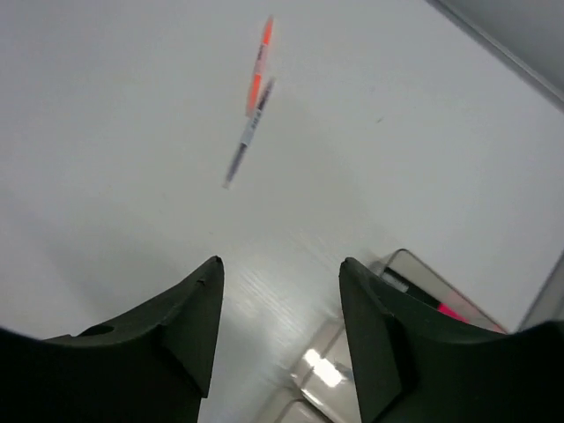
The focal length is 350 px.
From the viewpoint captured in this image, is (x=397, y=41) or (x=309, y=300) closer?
(x=309, y=300)

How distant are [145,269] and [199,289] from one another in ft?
0.849

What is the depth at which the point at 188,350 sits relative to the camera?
94 mm

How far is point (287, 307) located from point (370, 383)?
252mm

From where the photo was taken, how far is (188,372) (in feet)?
0.309

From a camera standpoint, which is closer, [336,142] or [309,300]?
[309,300]

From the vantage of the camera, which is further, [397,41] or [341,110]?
[397,41]

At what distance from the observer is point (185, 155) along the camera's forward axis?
1.243ft

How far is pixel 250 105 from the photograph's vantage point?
0.408 m

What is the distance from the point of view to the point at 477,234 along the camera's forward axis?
15.80 inches

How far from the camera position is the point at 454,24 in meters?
0.499

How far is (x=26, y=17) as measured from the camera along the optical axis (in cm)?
40.1

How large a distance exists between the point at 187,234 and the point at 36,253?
0.464 ft

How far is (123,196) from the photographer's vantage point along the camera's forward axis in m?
0.357

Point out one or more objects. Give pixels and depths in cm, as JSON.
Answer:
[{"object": "grey pen", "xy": [247, 137], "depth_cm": 39.5}, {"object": "orange pen", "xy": [260, 66], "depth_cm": 42.5}]

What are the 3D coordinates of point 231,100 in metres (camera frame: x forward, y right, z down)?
(0.407, -0.067, -0.136)

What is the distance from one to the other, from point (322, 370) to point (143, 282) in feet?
0.625

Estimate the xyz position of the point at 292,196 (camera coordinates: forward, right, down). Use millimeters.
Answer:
(383, 4, -22)
